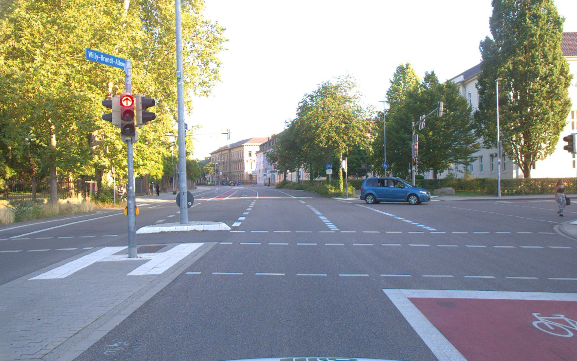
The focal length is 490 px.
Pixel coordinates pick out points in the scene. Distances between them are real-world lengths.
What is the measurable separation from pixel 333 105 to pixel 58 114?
22.5 m

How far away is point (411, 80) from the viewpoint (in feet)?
178

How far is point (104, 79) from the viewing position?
3176cm

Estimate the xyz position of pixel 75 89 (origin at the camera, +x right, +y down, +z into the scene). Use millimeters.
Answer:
(-12916, -5006, 28833)

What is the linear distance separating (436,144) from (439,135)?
4.93 feet

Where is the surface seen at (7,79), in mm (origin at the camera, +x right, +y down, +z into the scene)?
(-14271, -4667, 24216)

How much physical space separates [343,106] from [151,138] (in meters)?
15.7

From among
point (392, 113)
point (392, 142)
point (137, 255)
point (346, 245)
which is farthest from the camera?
point (392, 113)

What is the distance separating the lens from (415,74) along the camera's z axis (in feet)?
180

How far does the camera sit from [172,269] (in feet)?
27.7

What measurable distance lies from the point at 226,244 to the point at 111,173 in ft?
93.3

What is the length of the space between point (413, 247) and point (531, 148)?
33752 mm

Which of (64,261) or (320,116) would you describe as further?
(320,116)

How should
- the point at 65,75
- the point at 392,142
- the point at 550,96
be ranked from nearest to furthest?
the point at 65,75 < the point at 550,96 < the point at 392,142

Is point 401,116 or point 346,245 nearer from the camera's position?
point 346,245

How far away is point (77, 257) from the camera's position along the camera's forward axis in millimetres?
10691

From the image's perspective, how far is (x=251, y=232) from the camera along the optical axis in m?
14.6

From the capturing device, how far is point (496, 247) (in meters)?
11.6

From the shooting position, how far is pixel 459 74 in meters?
64.8

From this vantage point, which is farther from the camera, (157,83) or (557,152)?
(557,152)

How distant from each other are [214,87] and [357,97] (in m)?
12.6

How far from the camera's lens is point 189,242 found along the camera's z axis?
12.4 meters

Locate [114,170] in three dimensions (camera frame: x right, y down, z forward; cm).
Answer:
(-1330, -51, 3608)
